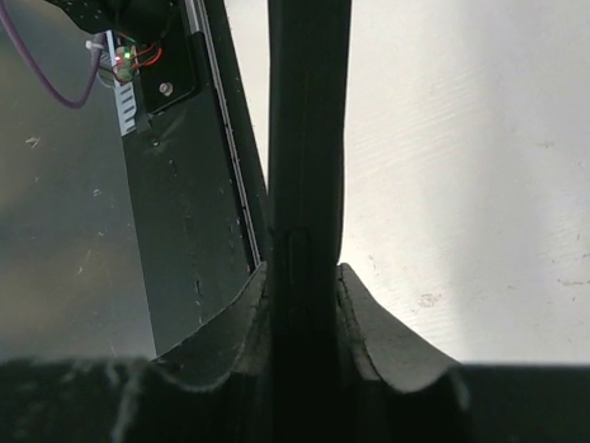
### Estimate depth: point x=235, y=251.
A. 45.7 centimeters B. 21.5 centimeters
A

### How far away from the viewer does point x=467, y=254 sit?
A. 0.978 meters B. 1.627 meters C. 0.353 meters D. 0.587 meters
C

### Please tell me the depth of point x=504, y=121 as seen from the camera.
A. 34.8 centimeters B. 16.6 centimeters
A

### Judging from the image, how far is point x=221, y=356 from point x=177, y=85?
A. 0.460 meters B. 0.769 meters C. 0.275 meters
A

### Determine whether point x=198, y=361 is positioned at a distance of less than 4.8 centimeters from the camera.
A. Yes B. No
B

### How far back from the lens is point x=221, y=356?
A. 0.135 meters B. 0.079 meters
B

